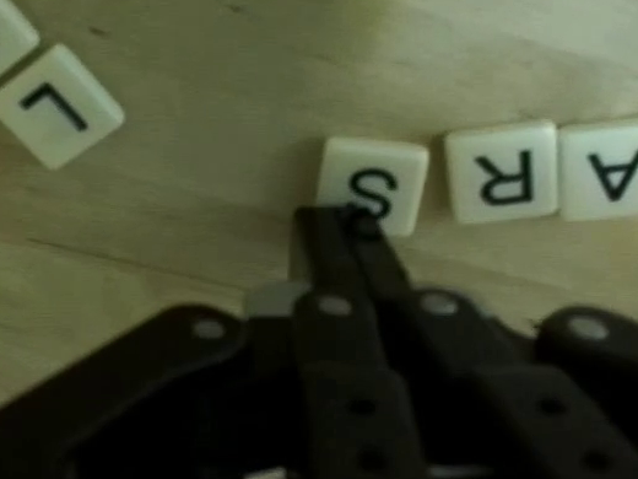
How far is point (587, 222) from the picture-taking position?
18.1cm

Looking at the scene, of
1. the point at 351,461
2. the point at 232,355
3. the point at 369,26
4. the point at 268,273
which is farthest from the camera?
the point at 268,273

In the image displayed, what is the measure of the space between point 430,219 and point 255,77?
4.5cm

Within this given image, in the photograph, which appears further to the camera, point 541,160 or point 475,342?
point 541,160

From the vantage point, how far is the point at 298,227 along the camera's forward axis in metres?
0.161

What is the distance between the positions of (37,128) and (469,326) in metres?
0.084

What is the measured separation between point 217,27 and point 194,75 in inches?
0.40

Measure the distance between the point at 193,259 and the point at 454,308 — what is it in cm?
6.7

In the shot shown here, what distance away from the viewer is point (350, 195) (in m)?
0.173

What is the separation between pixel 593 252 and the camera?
0.184m

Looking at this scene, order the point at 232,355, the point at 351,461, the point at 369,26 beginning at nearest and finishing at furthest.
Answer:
the point at 351,461, the point at 232,355, the point at 369,26

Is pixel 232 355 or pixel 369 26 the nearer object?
pixel 232 355

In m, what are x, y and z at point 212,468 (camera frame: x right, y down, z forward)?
(-0.015, 0.031, 0.125)

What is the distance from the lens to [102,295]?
18.8 centimetres

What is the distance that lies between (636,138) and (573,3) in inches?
1.06

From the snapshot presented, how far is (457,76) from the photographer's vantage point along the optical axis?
0.162 metres

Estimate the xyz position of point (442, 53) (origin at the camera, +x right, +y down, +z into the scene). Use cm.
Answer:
(2.1, -3.2, 15.9)

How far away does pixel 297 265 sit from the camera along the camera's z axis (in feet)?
0.515

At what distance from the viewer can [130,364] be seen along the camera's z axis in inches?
4.36

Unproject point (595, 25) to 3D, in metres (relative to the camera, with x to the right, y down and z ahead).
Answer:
(0.045, -0.036, 0.157)

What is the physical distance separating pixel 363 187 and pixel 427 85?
2.3 cm

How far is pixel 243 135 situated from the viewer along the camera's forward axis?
167 millimetres

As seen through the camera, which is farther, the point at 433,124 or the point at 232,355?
the point at 433,124
